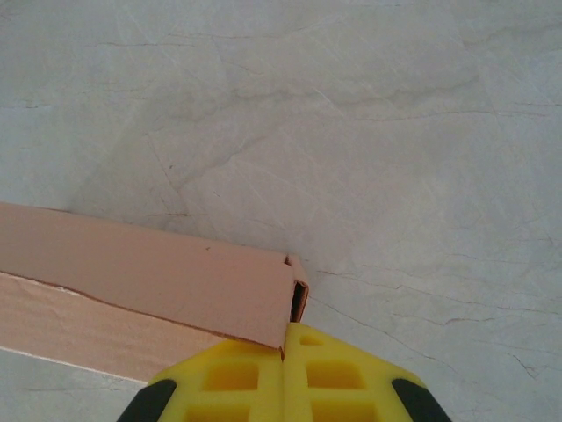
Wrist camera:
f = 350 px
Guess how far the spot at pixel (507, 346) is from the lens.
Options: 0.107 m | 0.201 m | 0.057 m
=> 0.201 m
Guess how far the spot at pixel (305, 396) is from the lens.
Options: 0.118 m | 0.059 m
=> 0.059 m
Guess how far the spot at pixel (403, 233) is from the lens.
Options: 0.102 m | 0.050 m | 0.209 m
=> 0.209 m
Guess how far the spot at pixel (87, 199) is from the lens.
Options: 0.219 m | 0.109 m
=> 0.219 m
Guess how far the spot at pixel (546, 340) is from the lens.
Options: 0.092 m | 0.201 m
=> 0.201 m
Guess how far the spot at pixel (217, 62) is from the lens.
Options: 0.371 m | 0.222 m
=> 0.222 m
